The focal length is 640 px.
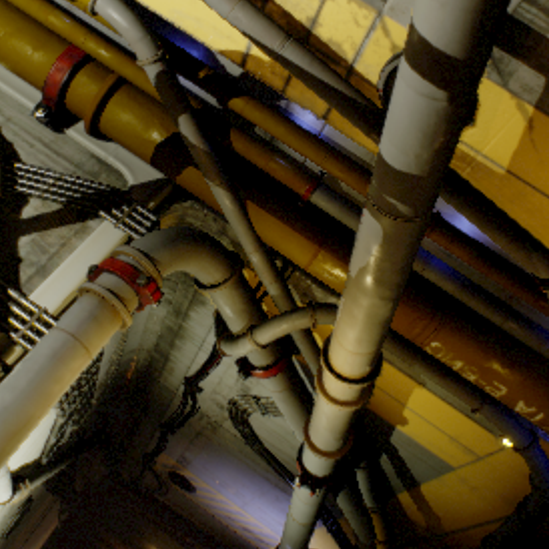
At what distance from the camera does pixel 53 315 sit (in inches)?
261

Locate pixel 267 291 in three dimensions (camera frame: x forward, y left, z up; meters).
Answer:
(8.48, 0.10, -0.17)

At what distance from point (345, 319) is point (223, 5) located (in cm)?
297

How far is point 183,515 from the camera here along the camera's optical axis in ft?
63.5

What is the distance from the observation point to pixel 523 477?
8.81 metres

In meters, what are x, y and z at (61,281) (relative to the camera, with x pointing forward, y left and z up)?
(6.85, 2.27, -0.04)

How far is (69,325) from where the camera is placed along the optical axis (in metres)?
6.18

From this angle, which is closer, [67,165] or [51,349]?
[51,349]

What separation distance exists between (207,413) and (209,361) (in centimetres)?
235

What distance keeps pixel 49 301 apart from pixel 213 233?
235 cm

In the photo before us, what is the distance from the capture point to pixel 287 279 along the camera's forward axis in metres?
8.13

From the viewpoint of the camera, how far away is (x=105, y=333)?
250 inches

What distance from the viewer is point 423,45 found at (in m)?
3.54

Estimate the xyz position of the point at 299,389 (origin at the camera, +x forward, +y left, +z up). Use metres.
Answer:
(9.05, -0.33, -1.51)

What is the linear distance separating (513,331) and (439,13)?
4.36 meters

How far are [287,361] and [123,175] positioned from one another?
3220 millimetres

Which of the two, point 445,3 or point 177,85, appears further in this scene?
point 177,85

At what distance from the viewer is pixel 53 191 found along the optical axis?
23.8ft

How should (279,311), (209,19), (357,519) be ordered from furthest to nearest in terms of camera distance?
1. (357,519)
2. (279,311)
3. (209,19)

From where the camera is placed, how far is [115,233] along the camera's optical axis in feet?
23.9

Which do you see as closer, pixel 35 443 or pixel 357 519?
pixel 35 443

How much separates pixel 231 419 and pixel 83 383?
11.7 feet

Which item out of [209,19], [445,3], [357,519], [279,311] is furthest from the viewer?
[357,519]
